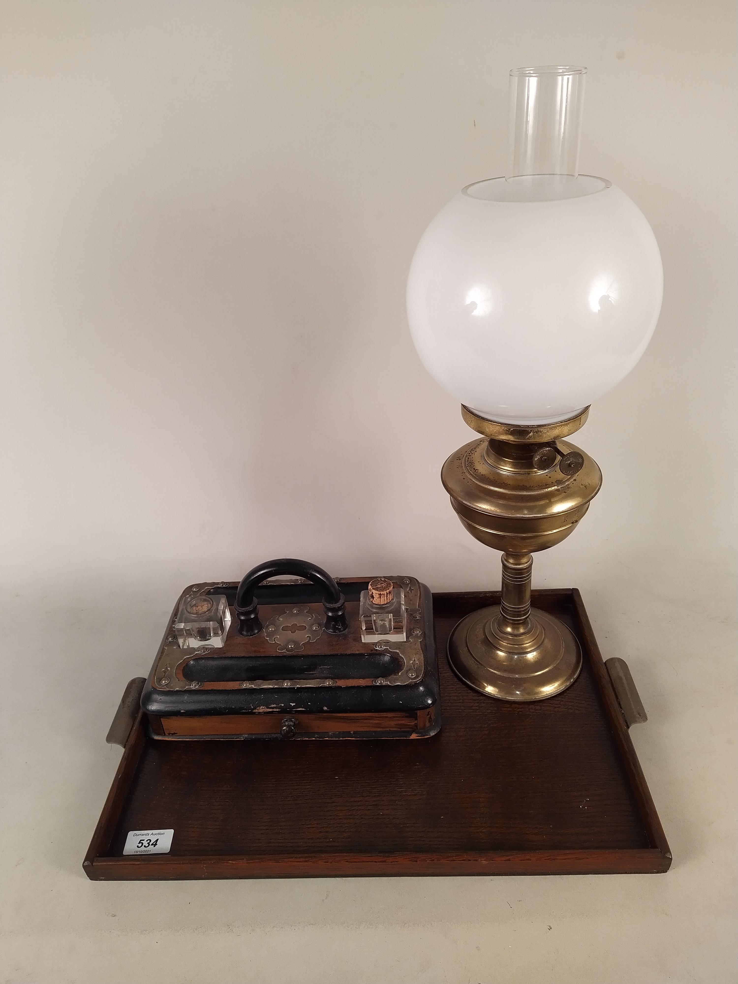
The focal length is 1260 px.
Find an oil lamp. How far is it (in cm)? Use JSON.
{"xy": [530, 361], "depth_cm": 98.5}
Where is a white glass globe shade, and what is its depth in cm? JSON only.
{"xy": [533, 294], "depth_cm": 95.9}
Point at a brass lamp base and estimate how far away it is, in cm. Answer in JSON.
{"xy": [519, 525], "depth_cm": 113.0}
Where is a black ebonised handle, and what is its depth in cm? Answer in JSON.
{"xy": [297, 572], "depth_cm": 121.0}
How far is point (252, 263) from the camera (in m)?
1.280
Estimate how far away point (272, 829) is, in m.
1.136
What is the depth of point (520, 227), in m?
0.963
